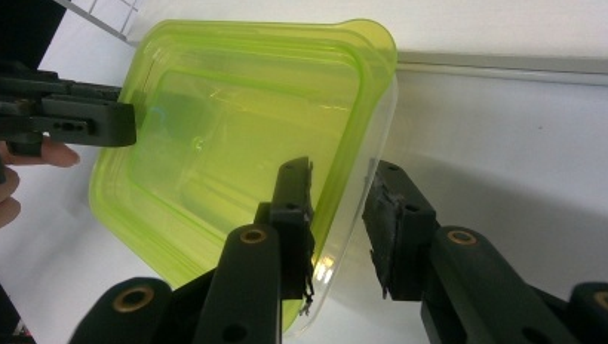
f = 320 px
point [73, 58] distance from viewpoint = 14.6 inches
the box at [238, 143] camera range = 6.8 inches
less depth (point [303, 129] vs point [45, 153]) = Point [303, 129]
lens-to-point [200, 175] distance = 7.1 inches
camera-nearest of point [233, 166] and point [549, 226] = Point [549, 226]
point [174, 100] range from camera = 7.2 inches
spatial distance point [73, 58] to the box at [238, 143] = 12.8 inches
